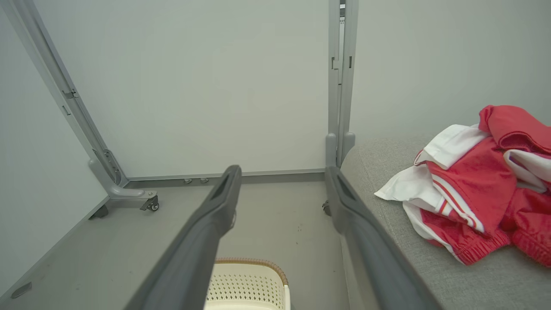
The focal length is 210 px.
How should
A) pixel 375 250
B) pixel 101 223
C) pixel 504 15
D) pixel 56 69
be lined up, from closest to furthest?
pixel 375 250 → pixel 504 15 → pixel 56 69 → pixel 101 223

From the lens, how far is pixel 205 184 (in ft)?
3.308

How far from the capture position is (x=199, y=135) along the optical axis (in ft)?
2.786

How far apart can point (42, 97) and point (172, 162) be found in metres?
0.466

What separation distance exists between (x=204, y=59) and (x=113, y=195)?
679 millimetres

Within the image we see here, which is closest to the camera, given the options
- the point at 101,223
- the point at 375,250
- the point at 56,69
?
the point at 375,250

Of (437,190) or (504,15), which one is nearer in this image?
(437,190)

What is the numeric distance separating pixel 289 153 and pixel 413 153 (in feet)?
1.601

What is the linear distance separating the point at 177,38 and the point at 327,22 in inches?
18.77

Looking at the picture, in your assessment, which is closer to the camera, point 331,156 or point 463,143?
point 463,143

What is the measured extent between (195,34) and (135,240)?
29.56 inches

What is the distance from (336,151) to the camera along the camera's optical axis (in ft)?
2.706

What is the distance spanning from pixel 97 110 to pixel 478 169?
44.69 inches

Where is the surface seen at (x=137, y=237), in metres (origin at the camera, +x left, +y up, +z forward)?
(0.511, -0.309, 0.773)

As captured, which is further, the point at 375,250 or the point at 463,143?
the point at 463,143

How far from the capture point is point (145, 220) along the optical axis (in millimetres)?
846

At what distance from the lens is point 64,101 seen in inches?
28.11

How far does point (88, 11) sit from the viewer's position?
64.5cm

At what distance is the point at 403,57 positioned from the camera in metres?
0.645

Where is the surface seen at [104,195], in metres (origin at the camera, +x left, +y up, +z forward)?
(0.706, -0.171, 0.858)

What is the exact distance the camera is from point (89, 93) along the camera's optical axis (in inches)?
31.10

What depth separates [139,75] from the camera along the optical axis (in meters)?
0.743

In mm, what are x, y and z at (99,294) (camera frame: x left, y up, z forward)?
(523, -416, 603)
